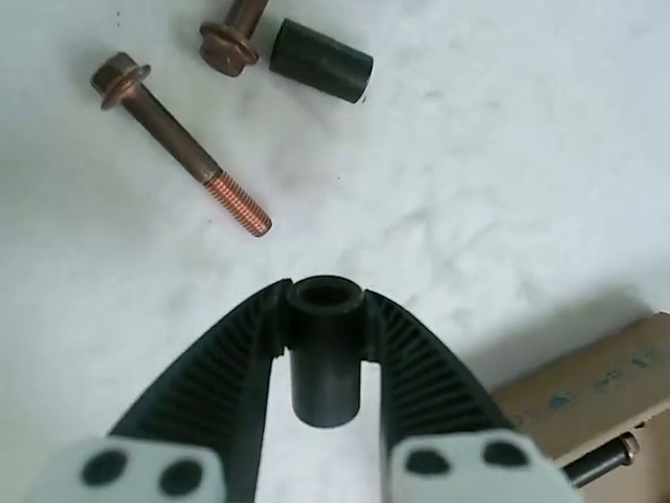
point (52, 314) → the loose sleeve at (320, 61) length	14 centimetres
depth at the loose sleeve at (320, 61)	18 centimetres
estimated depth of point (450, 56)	20 centimetres
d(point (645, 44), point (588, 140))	6 centimetres
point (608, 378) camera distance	22 centimetres
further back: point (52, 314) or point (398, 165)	point (398, 165)
